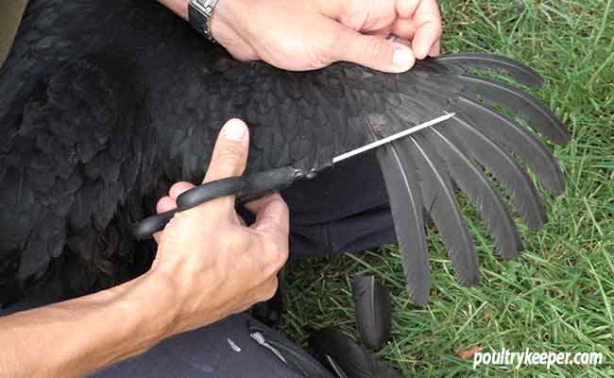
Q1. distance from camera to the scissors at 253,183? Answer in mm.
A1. That's 700 mm.

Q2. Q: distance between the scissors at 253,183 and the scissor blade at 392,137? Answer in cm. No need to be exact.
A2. About 10 cm.

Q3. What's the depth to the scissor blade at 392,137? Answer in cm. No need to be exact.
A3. 73 cm.

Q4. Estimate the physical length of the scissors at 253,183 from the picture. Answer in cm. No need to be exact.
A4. Somewhere around 21 cm.

